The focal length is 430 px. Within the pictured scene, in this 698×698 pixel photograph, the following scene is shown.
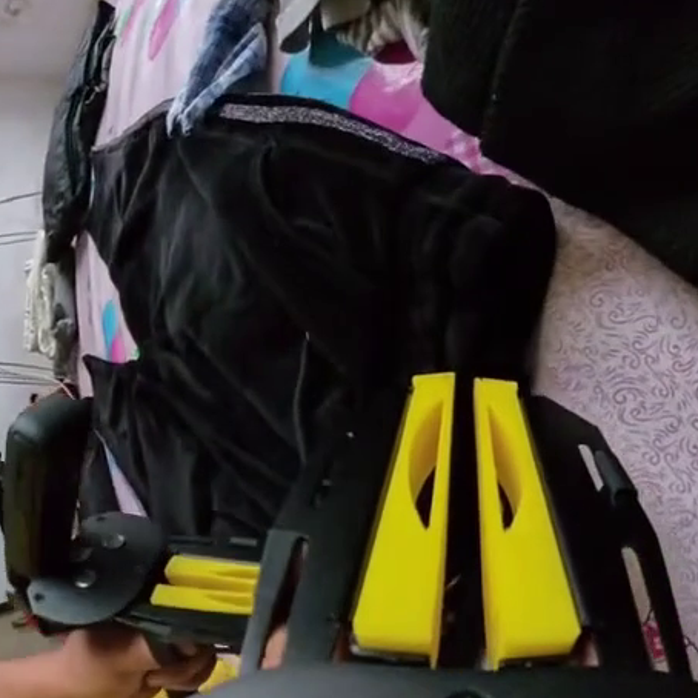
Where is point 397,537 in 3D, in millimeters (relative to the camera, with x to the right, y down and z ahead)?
(7, 33, 71)

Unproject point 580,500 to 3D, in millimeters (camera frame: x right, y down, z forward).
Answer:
(43, 29, 70)

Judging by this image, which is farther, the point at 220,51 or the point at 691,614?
the point at 220,51

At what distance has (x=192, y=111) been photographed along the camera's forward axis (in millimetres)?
304

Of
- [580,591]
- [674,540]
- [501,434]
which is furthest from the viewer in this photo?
[674,540]

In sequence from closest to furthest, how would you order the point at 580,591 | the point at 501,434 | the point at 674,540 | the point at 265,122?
1. the point at 580,591
2. the point at 501,434
3. the point at 674,540
4. the point at 265,122

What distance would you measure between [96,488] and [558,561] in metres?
1.16

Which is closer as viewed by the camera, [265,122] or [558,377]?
[558,377]

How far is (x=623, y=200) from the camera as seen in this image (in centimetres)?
11.7

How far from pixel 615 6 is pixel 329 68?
214 millimetres

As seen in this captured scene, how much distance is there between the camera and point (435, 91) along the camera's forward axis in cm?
14.9

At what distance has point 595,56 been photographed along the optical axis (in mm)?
98

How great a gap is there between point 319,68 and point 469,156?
0.15 meters

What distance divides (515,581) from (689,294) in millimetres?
128

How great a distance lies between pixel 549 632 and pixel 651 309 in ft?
0.43

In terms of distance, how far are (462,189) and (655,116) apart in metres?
0.09

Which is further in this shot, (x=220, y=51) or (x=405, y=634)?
(x=220, y=51)

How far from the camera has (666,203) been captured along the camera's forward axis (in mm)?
107

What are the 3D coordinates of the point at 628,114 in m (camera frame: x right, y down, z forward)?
(0.079, -0.073, 0.101)

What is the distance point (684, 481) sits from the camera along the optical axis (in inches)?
4.90

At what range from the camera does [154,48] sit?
550 mm

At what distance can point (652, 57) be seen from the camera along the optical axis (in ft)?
0.28

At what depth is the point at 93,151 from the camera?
2.820 ft
